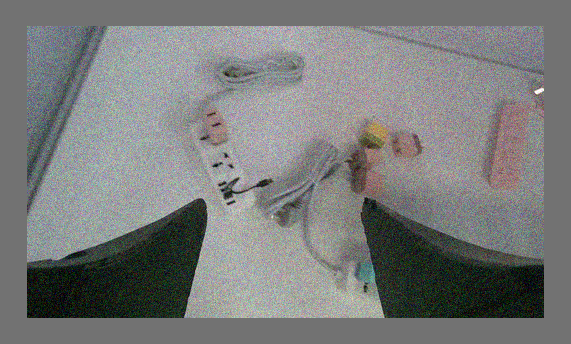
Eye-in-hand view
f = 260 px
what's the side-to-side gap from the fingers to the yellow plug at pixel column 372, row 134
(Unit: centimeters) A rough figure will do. Measured sideways from the fingers, the position of the yellow plug at pixel column 372, row 134 is 16 centimetres right.
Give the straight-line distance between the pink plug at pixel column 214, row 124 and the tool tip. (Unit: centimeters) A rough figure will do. Right now, the pink plug at pixel column 214, row 124 is 26 centimetres from the gripper tips.
